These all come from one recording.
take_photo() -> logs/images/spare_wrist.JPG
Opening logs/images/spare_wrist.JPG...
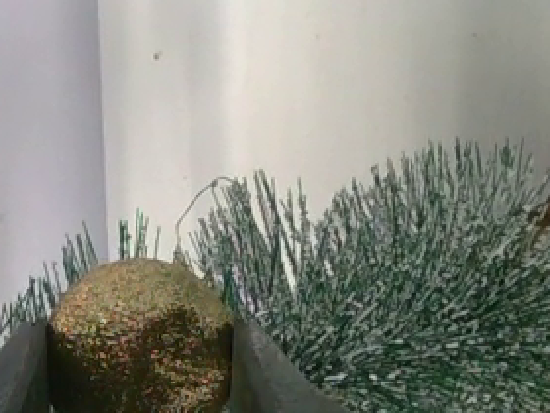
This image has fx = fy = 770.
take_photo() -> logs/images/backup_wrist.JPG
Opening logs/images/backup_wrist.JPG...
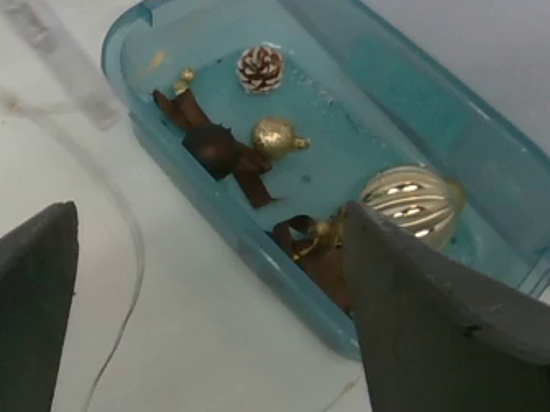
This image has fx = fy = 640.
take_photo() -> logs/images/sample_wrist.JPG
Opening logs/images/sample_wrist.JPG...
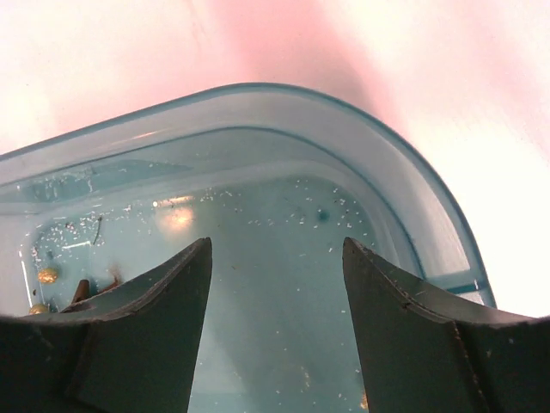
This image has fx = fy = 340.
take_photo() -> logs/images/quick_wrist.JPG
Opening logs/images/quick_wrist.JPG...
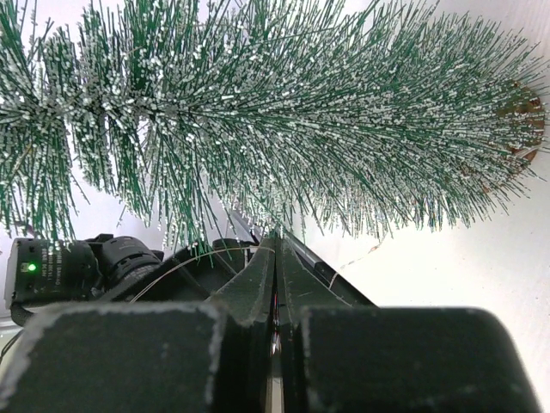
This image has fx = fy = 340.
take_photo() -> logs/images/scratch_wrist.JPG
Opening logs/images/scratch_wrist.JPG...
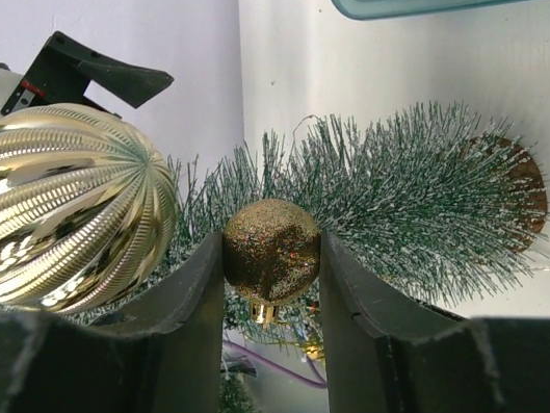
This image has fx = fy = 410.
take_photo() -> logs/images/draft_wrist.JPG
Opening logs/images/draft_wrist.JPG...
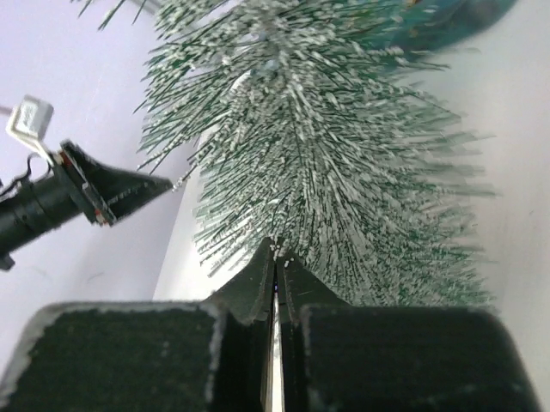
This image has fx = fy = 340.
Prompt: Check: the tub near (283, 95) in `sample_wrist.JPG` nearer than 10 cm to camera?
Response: no

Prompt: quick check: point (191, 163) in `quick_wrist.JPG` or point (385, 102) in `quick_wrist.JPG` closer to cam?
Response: point (191, 163) in `quick_wrist.JPG`

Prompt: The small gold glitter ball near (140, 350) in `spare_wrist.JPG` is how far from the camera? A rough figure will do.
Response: 13 cm

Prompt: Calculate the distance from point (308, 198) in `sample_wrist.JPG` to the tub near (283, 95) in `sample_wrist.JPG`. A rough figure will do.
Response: 6 cm

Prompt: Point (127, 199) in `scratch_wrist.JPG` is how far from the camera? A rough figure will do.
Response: 13 cm

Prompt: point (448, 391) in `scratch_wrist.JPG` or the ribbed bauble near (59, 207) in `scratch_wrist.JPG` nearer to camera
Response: point (448, 391) in `scratch_wrist.JPG`

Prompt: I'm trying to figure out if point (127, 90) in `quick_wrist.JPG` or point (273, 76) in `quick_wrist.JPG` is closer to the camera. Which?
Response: point (127, 90) in `quick_wrist.JPG`

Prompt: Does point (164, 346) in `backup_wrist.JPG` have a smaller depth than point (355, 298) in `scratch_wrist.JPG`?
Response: no

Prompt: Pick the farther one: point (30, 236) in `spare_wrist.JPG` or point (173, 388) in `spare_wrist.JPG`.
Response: point (30, 236) in `spare_wrist.JPG`

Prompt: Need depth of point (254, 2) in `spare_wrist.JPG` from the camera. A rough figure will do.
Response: 52 cm

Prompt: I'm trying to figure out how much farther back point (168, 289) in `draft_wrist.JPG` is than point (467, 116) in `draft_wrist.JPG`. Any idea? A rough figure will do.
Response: 36 cm

